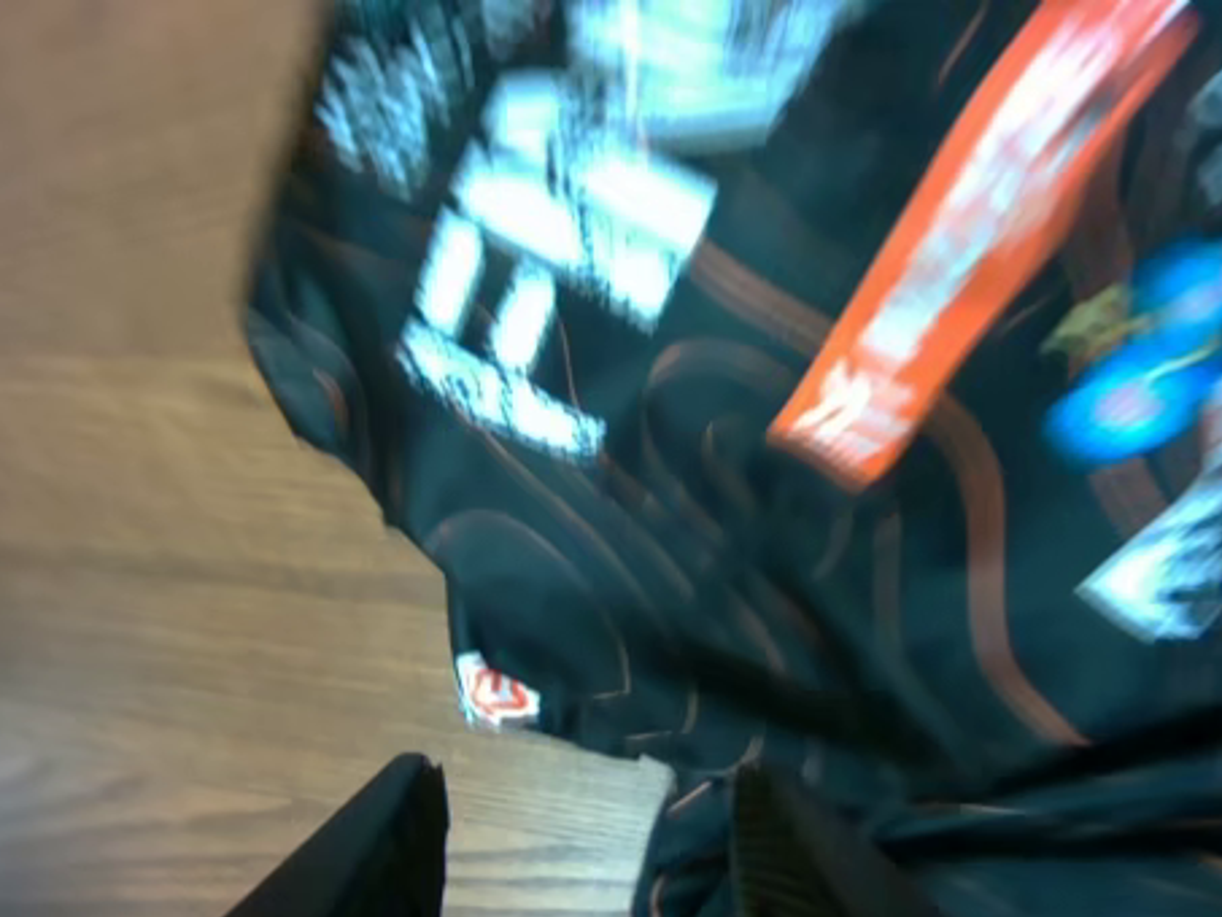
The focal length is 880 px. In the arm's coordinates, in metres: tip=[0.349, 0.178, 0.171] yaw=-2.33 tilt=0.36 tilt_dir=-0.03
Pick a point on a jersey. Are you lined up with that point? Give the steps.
Jersey: at (1093, 670)
Going straight down, the gripper lands at: (711, 548)
Gap right in the image ~ 0.087 m
Gap up in the image ~ -0.024 m
Image right, in the arm's axes = (cos(yaw), sin(yaw)) = (cos(-2.33), sin(-2.33)) = (-0.688, -0.725)
Image up, in the arm's axes = (-sin(yaw), cos(yaw)) = (0.725, -0.688)
Move = gap right * image right + gap up * image up = 0.087 * (-0.688, -0.725) + (-0.024) * (0.725, -0.688) = (-0.077, -0.047) m
Target = tip + move = (0.349, 0.178) + (-0.077, -0.047) = (0.272, 0.131) m
Length of the move = sqrt((-0.077)**2 + (-0.047)**2) = 0.090 m
Lined up (within 0.02 m)? 0.090 >= 0.02, so no
